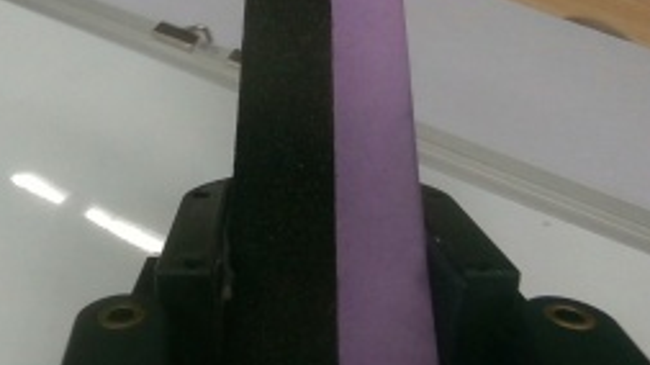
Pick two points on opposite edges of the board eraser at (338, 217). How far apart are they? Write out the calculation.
Actual size ≈ 3.0 cm
Edges: (229, 217), (422, 217)
Apparent size = 422 - 229 = 193 px
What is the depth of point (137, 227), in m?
0.183
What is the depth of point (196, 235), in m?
0.082
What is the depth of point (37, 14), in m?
0.231
